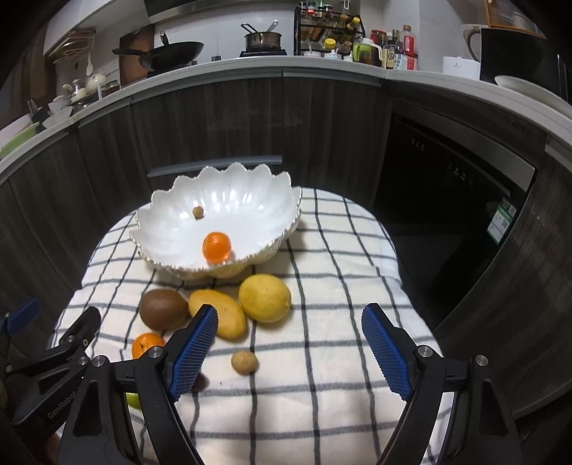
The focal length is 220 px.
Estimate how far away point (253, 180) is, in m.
0.427
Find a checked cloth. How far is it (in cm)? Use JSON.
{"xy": [318, 401], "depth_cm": 18.2}
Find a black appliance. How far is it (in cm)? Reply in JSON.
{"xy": [451, 194], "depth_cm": 42.8}
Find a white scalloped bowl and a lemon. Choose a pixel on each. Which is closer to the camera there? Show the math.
White scalloped bowl: pixel (253, 205), depth ~ 42.1 cm
Lemon: pixel (265, 297), depth ~ 22.7 cm
Compare the depths: 22.7 < 42.1
Answer: lemon
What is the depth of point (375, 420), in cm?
15.9
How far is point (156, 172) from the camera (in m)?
0.778
